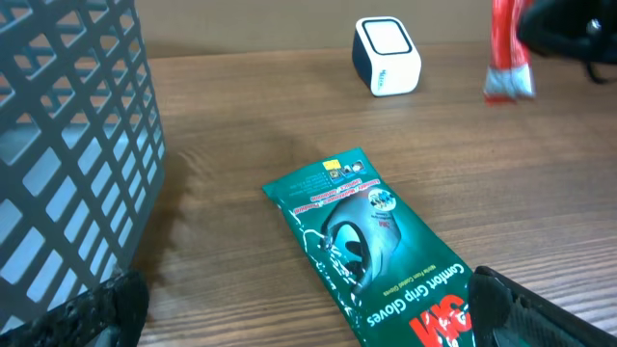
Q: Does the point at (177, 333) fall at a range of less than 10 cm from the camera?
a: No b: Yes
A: a: No
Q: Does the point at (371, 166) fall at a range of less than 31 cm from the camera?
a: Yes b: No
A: b: No
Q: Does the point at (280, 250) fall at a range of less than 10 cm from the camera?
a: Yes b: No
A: b: No
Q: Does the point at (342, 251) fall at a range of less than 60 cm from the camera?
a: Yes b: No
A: a: Yes
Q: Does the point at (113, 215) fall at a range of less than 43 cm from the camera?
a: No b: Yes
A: b: Yes
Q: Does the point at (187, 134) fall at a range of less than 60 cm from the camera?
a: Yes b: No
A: a: Yes
